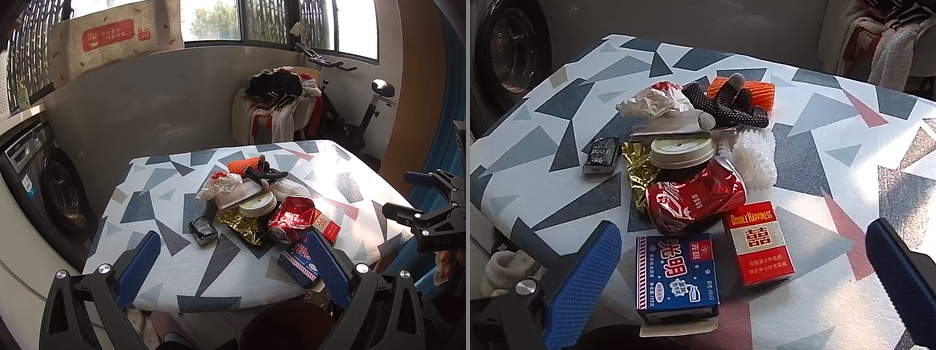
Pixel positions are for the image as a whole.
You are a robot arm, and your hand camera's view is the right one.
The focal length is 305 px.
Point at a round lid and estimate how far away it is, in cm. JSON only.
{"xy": [683, 152], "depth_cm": 35.6}
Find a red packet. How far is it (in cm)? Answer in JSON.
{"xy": [760, 243], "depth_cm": 30.5}
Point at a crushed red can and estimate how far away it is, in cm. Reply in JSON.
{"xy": [694, 201], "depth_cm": 29.7}
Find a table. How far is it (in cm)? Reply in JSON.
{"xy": [917, 138], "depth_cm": 49.7}
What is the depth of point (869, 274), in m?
0.305
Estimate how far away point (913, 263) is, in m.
0.078
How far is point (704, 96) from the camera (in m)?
0.392
